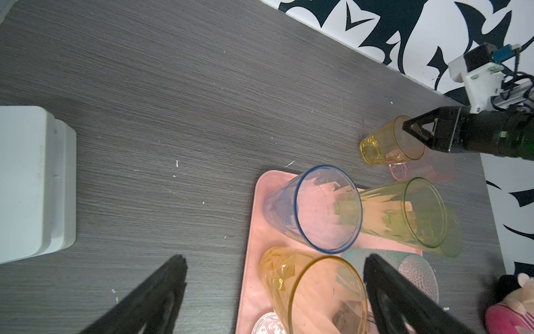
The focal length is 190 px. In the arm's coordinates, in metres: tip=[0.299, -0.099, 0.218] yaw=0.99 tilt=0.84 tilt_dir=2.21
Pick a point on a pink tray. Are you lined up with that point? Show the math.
Pink tray: at (266, 238)
Where the gripper would land, going straight down: (222, 238)
Gap right in the image: about 0.068 m
Gap up in the image: about -0.001 m
Image right, in the arm's axes = (cos(yaw), sin(yaw)) = (cos(0.99), sin(0.99)) = (0.549, 0.836)
Image up, in the arm's axes = (-sin(yaw), cos(yaw)) = (-0.836, 0.549)
Move = gap right * image right + gap up * image up = 0.068 * (0.549, 0.836) + (-0.001) * (-0.836, 0.549) = (0.038, 0.056) m
New position = tip + move = (0.299, -0.099) + (0.038, 0.056) = (0.337, -0.043) m
Distance to move = sqrt(0.038^2 + 0.056^2) = 0.068 m
Lined up (within 0.02 m)? 0.068 >= 0.02, so no
